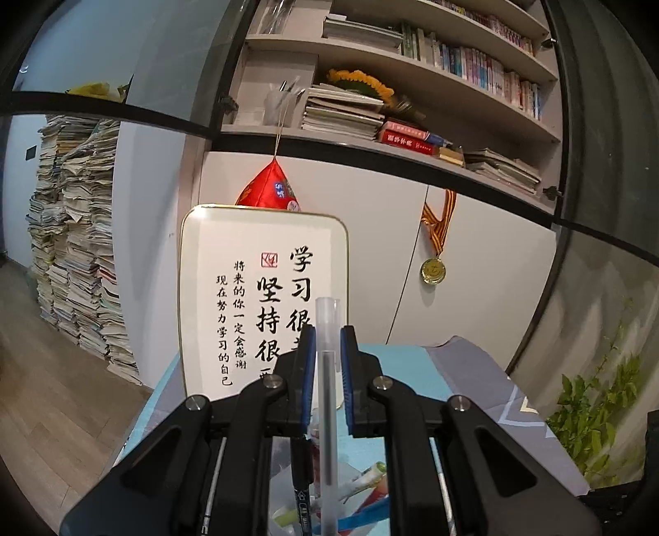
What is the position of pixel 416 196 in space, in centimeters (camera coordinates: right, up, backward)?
(19.1, 16.1, -52.7)

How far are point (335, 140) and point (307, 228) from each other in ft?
1.051

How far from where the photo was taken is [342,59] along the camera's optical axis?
489 mm

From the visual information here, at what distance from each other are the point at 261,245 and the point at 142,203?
41.7 cm

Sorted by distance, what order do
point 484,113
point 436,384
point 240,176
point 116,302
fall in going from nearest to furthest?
1. point 436,384
2. point 240,176
3. point 484,113
4. point 116,302

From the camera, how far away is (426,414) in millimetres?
66

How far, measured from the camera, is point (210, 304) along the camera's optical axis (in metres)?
0.234

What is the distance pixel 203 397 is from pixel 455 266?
63.0cm

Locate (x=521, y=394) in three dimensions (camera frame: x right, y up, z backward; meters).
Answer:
(0.344, -0.226, -0.315)

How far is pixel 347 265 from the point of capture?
298 millimetres

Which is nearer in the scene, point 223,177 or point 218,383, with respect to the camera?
point 218,383

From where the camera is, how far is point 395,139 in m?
0.503

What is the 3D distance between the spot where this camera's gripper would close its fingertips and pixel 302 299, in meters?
0.146

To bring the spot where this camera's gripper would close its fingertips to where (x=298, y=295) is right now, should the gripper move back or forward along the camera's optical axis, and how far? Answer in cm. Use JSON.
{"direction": "forward", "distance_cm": 14.1}

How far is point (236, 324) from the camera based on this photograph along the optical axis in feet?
0.799

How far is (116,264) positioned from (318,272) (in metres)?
0.591

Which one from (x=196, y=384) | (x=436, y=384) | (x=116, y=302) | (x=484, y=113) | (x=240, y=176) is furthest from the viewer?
(x=116, y=302)

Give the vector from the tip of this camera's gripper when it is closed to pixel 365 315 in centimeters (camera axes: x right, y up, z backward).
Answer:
(8.6, -8.0, -48.6)

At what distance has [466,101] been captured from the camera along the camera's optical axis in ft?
1.793

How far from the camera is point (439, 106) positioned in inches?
25.40

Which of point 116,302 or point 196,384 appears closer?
point 196,384

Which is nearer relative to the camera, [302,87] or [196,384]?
[196,384]

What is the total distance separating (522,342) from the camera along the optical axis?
2.287 ft

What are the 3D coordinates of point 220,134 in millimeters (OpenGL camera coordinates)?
(-254, 312, -486)

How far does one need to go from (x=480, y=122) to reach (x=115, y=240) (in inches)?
46.13

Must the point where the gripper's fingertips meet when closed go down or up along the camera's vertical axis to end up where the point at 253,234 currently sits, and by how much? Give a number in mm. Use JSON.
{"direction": "up", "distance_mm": 71}

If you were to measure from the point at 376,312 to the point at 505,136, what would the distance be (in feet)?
2.674
